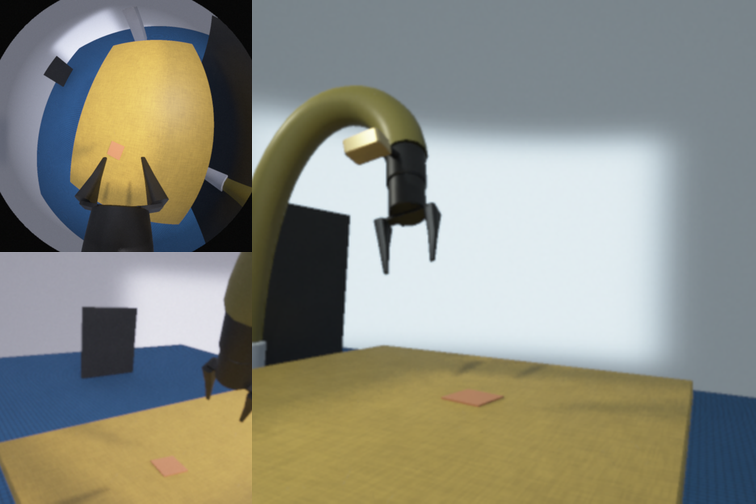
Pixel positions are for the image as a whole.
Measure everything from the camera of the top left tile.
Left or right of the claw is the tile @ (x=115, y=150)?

That's left.

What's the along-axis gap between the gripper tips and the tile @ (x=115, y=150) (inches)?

Still 6.5in.

